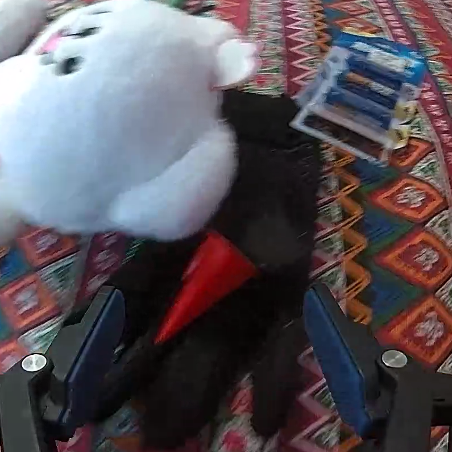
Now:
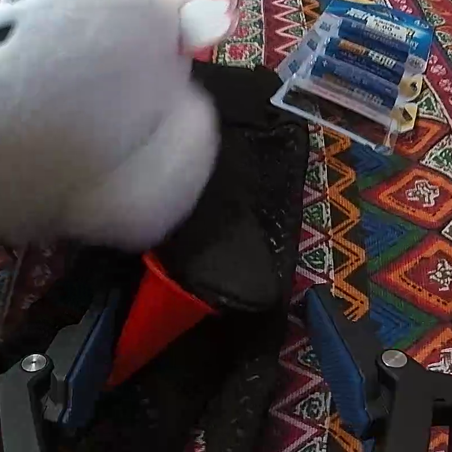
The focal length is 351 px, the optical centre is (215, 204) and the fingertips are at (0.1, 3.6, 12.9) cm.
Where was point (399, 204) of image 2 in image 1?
[392, 205]
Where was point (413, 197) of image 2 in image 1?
[403, 199]
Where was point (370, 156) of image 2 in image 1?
[370, 168]
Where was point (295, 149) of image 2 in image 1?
[310, 162]
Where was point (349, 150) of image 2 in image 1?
[353, 163]
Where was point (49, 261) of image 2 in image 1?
[114, 247]
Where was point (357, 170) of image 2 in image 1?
[360, 179]
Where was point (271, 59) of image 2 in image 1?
[290, 88]
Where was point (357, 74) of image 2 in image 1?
[360, 101]
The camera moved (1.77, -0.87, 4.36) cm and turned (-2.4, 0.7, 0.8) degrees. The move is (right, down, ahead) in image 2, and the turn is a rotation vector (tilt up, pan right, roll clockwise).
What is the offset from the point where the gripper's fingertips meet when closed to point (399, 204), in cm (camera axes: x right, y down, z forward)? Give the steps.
Same point in image 1: (392, 205)
Lens distortion: large, but it mostly cancels out here
With the camera's turn undone = (392, 205) rotated by (2.4, -0.7, -0.8) degrees = (387, 188)
Parallax in y = 188 - 204 = -16 px
Pixels from centre = 188 - 204 = -16 px
Depth = (focal length * move down - pixels from centre * move ahead) / parallax = (351 * (-0.87) - (-16) * 4.36) / (-16) = (-305.37 - (-69.76)) / (-16) = -235.61 / (-16) = 14.7 cm
Right of the camera ≈ 8.6 cm
Down from the camera ≈ 0.0 cm
From the fingertips = (right, down, depth) - fingertips = (8.6, 0.0, 14.7) - (0.1, 3.6, 12.9) = (8.5, -3.6, 1.8) cm
Between the fingers? no
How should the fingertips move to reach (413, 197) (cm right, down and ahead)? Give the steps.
Same point in image 1: (403, 199)
Lens distortion: too large to triangulate
Estimated depth ≈ 14.2 cm
Right of the camera ≈ 9.1 cm
Down from the camera ≈ -0.3 cm
From the fingertips = (right, down, depth) - fingertips = (9.1, -0.3, 14.2) - (0.1, 3.6, 12.9) = (9.0, -3.9, 1.3) cm
Between the fingers? no
